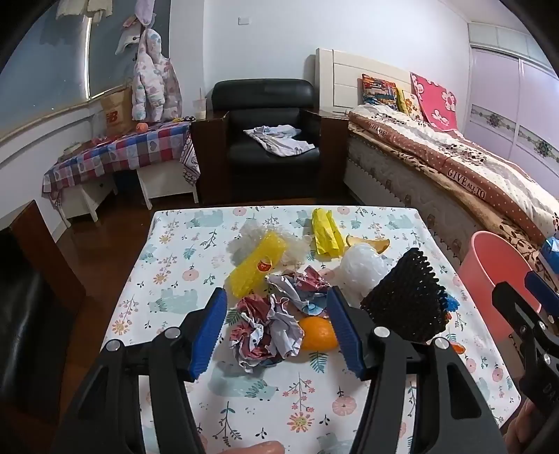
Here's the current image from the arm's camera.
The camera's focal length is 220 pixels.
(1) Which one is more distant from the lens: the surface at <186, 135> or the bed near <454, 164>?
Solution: That's the surface at <186, 135>.
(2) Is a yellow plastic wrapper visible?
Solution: yes
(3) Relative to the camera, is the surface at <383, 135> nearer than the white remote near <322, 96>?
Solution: I don't see the white remote anywhere in the frame.
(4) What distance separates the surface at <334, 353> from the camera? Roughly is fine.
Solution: About 19 cm.
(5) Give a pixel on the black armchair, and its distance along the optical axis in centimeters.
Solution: <265, 116>, 142 cm
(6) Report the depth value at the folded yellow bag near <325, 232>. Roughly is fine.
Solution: Somewhere near 31 cm.
